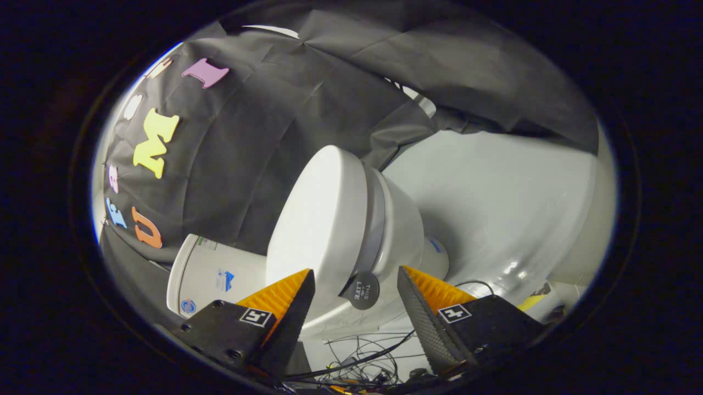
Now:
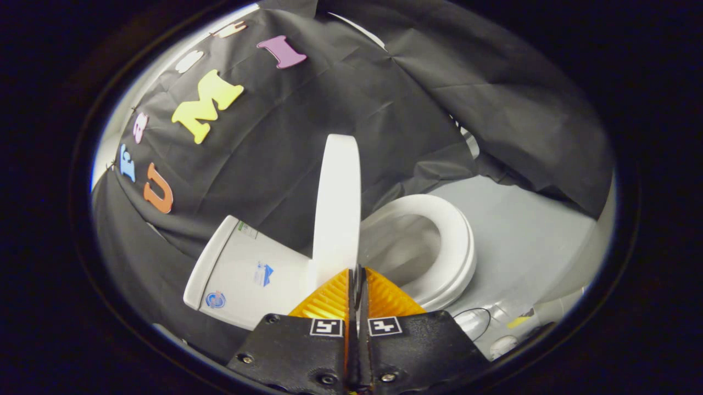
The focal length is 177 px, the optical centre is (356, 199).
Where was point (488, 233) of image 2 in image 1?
[465, 191]
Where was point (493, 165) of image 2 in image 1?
[452, 116]
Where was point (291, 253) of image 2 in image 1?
[250, 256]
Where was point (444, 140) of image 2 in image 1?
[389, 105]
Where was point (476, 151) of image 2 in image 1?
[432, 108]
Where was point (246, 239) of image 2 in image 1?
[206, 252]
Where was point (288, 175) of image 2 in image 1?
[244, 183]
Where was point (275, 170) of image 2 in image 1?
[231, 181]
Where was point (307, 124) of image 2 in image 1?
[244, 129]
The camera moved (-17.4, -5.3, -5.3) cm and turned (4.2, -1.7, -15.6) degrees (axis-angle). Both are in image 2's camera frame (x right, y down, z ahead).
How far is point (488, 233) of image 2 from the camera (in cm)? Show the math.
Match in image 1: (465, 191)
Lens distortion: too large to triangulate
Estimated depth ≈ 60.3 cm
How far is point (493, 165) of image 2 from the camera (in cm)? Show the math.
Match in image 1: (452, 116)
Lens distortion: too large to triangulate
Estimated depth ≈ 79.8 cm
